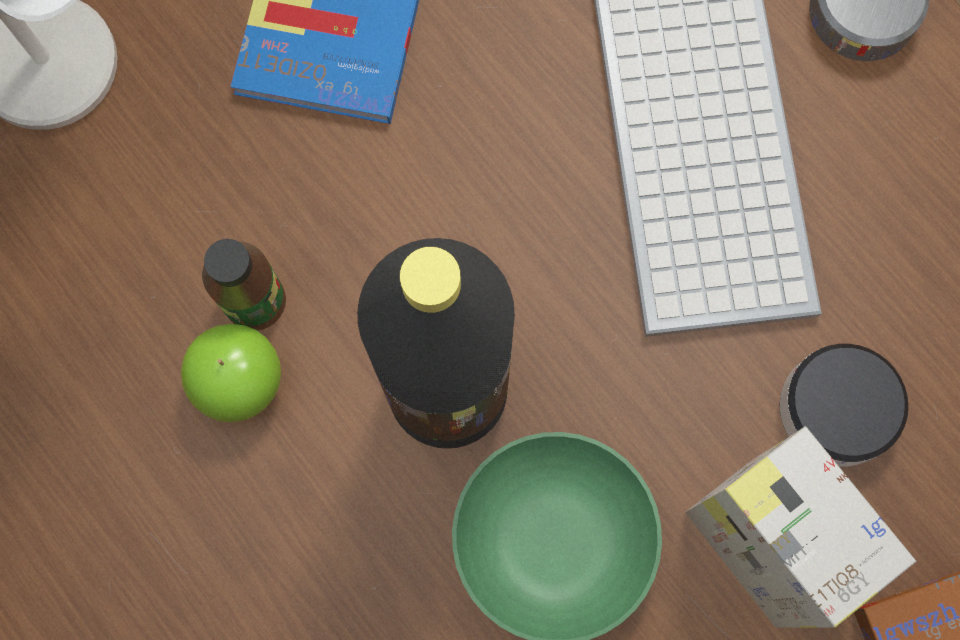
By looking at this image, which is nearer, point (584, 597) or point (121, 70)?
point (584, 597)

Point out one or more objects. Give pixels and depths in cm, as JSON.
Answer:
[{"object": "bottle", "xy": [439, 339], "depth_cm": 67.1}, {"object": "box", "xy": [800, 536], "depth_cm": 75.7}]

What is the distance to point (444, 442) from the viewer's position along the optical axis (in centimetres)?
89.8

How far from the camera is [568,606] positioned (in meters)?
0.895

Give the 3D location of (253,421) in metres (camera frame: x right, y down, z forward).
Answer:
(-0.166, 0.074, 0.935)

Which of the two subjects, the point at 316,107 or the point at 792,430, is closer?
the point at 792,430

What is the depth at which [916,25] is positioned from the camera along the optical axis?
97.0 cm

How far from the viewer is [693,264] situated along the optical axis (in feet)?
3.102

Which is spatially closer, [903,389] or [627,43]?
[903,389]

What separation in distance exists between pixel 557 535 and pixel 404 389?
242 mm

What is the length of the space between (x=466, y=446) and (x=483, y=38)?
0.322m

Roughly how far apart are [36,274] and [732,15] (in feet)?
1.863

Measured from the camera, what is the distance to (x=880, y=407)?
0.900 m

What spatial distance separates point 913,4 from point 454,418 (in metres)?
0.490

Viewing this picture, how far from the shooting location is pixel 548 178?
3.207 ft

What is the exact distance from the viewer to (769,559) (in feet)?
2.559

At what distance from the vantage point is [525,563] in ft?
2.972

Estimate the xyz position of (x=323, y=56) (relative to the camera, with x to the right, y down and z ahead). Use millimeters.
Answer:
(-121, -203, 986)
